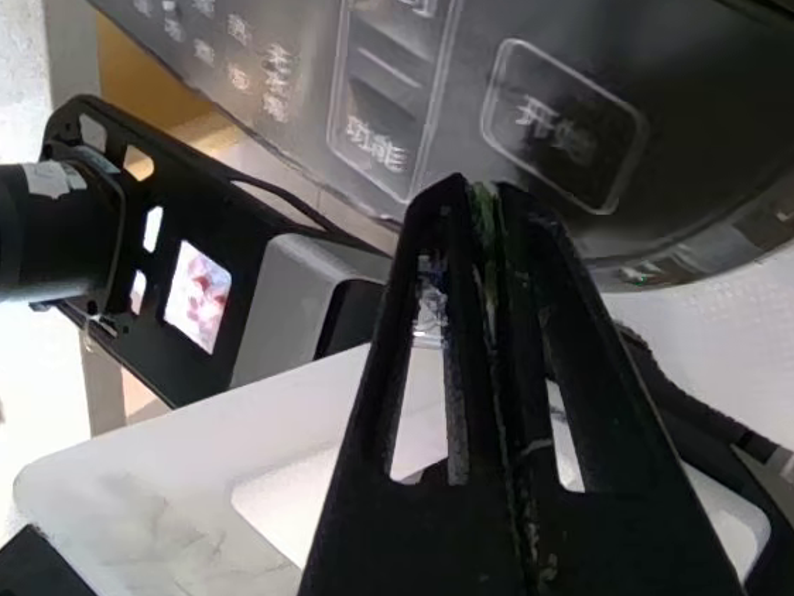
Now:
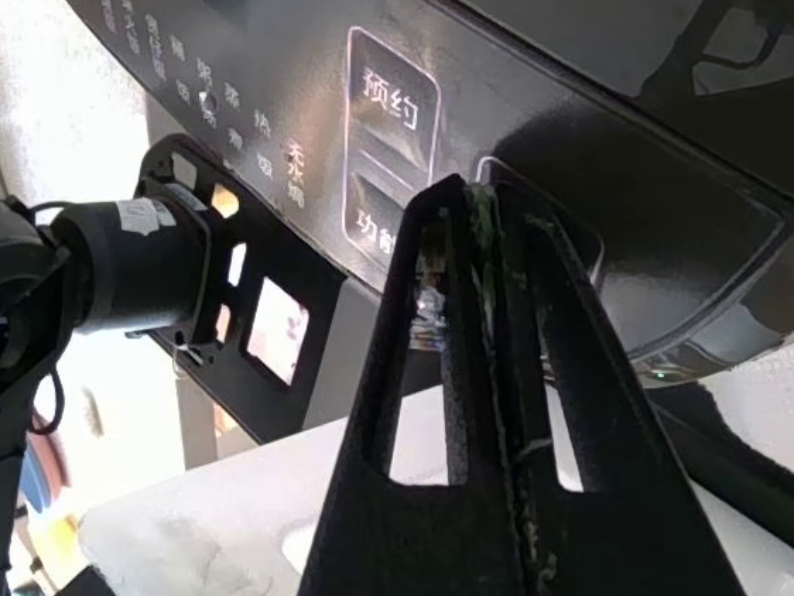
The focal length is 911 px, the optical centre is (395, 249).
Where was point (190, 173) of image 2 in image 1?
[99, 135]
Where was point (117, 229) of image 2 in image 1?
[25, 192]
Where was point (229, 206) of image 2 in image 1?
[143, 169]
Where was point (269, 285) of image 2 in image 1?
[187, 250]
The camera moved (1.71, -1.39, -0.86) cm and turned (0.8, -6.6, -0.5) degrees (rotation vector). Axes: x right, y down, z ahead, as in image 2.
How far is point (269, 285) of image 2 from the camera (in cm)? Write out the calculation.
Same point in image 1: (187, 250)
Lens distortion: small
With the camera's turn undone = (187, 250) rotated by (-0.8, 6.6, 0.5) degrees = (295, 261)
Parallax in x = 295 - 269 = 26 px
Pixels from centre = 295 - 395 = -100 px
Depth = (focal length * move right - pixels from centre * move ahead) / parallax = (911 * 1.71 - (-100) * (-0.86)) / 26 = (1557.81 - 86) / 26 = 1471.81 / 26 = 56.6 cm
